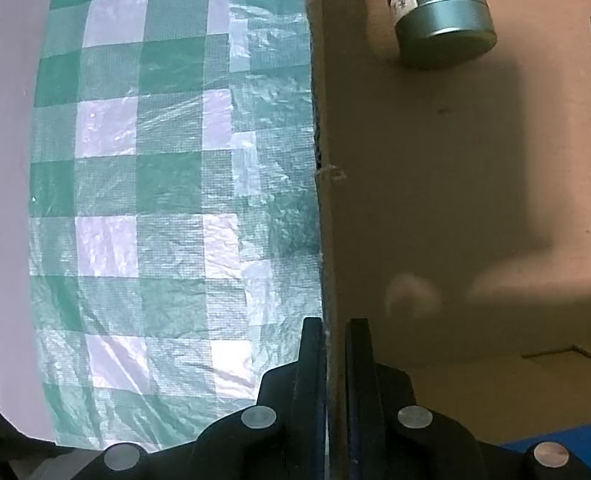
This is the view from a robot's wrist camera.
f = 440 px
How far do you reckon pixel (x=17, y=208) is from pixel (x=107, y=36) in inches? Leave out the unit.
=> 4.1
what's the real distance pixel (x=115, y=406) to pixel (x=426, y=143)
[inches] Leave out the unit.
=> 8.0
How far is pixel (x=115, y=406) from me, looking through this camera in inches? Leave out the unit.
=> 8.2
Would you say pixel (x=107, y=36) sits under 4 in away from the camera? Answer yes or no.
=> No
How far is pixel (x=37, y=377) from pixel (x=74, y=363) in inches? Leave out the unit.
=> 1.2
